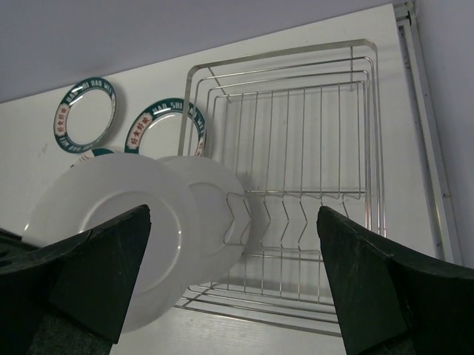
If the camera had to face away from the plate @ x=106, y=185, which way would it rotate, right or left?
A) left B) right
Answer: B) right
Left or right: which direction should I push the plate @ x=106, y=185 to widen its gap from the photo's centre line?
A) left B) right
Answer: A) left
